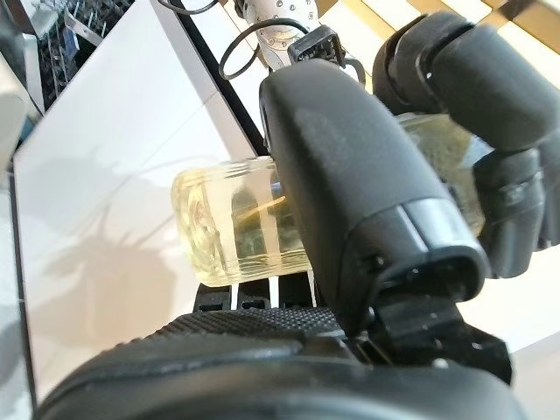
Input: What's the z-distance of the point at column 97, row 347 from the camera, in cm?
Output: About 53.9cm.
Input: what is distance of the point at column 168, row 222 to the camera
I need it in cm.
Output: About 47.3cm.
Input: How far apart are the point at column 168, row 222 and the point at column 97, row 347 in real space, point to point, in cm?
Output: About 31.5cm.
